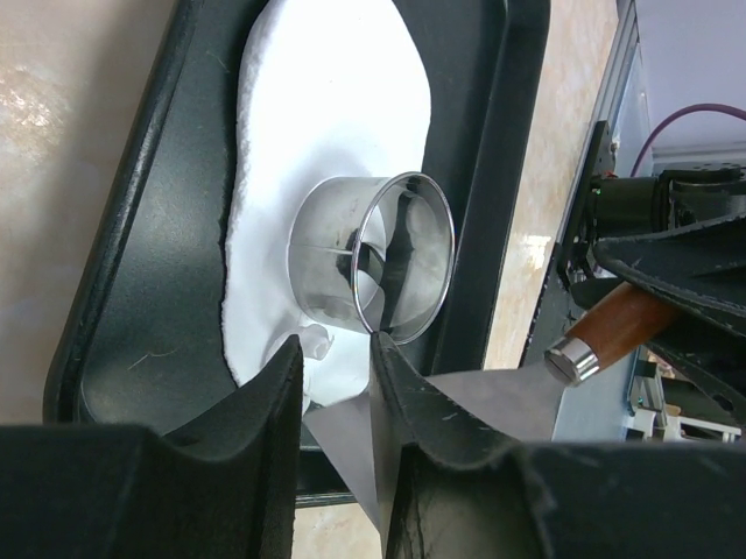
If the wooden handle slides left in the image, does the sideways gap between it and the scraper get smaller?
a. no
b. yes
b.
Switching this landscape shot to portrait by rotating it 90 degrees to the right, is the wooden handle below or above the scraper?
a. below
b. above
a.
